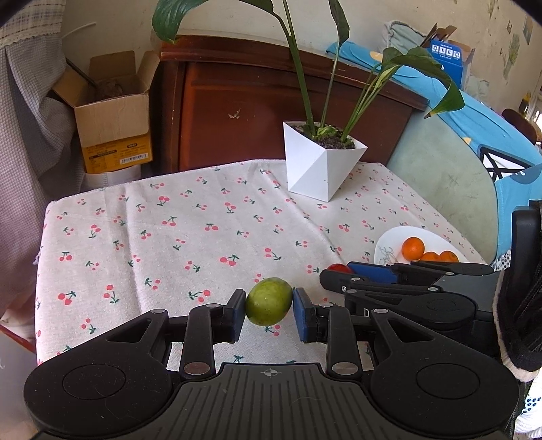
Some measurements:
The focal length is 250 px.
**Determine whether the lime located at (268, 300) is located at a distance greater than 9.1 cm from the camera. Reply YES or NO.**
YES

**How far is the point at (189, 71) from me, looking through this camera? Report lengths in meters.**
I'd estimate 0.222 m.

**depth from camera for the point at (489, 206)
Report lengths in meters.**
Roughly 0.337 m.

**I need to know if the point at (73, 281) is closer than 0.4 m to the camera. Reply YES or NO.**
YES

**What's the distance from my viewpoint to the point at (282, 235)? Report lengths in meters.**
Its depth is about 0.270 m.

